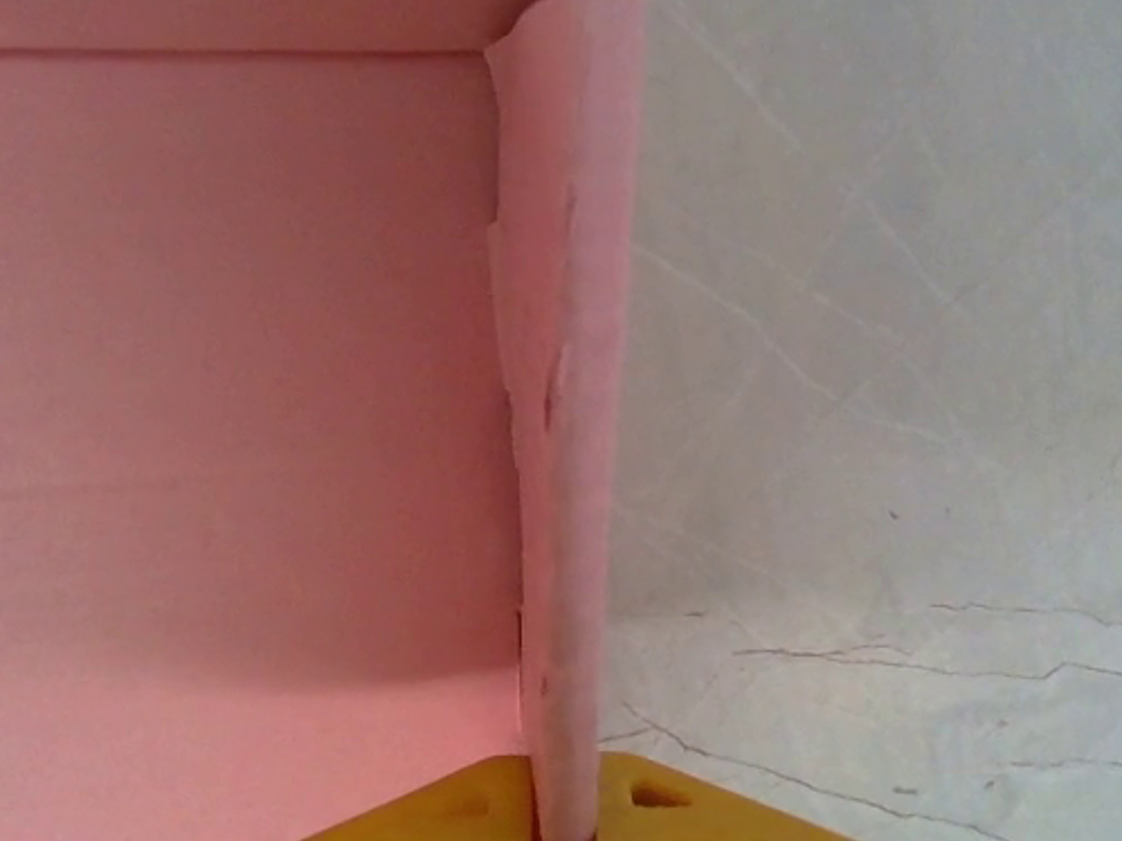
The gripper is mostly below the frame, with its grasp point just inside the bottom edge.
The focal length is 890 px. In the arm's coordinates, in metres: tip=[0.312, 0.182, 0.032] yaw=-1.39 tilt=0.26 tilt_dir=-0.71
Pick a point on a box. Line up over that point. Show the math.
Box: pixel (234, 230)
Spot straight below the gripper: (529, 706)
Error right in the picture ≈ -0.029 m
Error up in the picture ≈ 0.058 m
Picture right, in the arm's axes = (cos(yaw), sin(yaw)) = (cos(-1.39), sin(-1.39)) = (0.180, -0.984)
Picture up, in the arm's axes = (-sin(yaw), cos(yaw)) = (0.984, 0.180)
Move = error right × picture right + error up × picture up = -0.029 × (0.180, -0.984) + 0.058 × (0.984, 0.180) = (0.052, 0.039) m
New position = tip + move = (0.312, 0.182) + (0.052, 0.039) = (0.364, 0.221) m
Distance to move = √(0.052² + 0.039²) = 0.065 m
Lined up already (within 0.02 m)? 0.065 ≥ 0.02, so no
